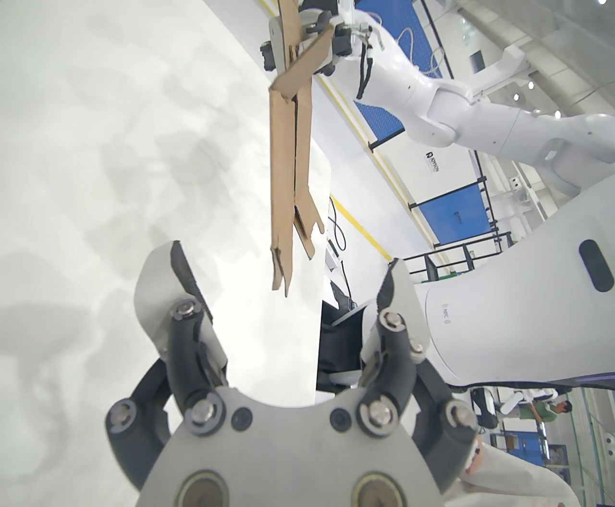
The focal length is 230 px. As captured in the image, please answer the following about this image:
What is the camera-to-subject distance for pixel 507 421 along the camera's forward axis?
12.736 ft

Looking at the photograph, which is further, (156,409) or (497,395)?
(497,395)

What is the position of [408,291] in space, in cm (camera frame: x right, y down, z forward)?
(5.1, 1.5, 10.2)

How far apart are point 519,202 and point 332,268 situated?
14.838ft

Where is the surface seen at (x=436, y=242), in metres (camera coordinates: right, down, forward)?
(2.697, -0.289, 4.264)

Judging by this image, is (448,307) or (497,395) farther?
(497,395)

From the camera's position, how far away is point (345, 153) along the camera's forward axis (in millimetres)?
2519

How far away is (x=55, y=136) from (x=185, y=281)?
255 mm

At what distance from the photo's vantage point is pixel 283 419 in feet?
0.185

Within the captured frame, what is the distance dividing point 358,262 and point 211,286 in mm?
1826

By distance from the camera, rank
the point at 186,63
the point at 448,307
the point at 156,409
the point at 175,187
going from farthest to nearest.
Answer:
the point at 448,307 → the point at 186,63 → the point at 175,187 → the point at 156,409

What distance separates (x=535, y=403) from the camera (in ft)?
10.914

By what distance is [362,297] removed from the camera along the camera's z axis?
1887 millimetres

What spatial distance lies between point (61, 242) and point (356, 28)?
1.280ft

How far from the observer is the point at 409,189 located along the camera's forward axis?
3.748m

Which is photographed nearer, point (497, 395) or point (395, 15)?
point (395, 15)

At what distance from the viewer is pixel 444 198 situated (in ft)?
11.983

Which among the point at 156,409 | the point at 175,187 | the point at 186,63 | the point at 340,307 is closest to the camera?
the point at 156,409

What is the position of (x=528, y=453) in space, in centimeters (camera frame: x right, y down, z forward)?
(413.3, 346.3, 348.9)

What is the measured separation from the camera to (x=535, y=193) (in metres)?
3.786

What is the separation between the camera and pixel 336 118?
2.655m

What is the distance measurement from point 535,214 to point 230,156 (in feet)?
18.139

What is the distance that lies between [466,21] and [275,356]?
603.7cm
